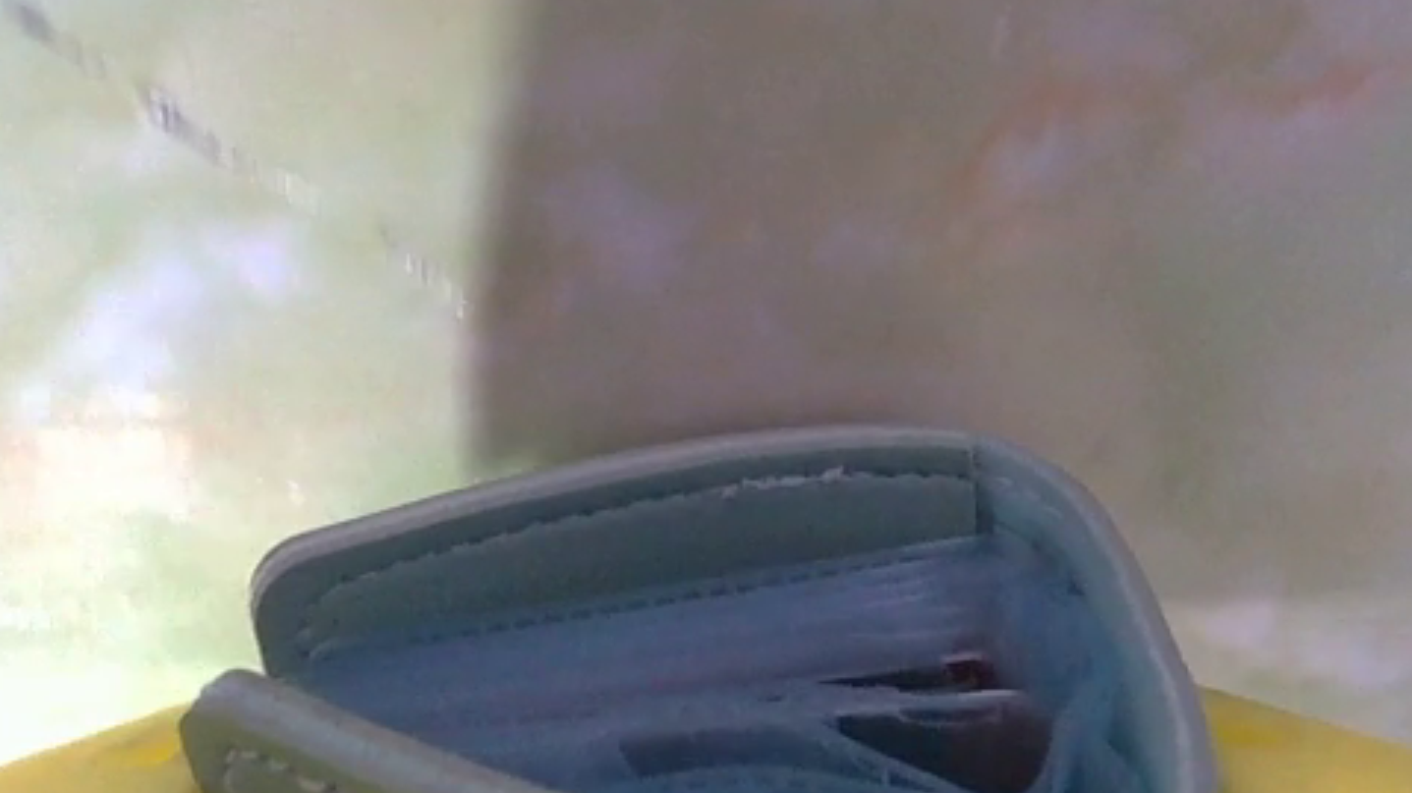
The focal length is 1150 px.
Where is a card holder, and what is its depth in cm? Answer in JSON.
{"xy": [829, 717], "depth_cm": 8.4}
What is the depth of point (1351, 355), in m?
0.097
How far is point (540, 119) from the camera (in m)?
0.088
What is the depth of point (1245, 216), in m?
0.093
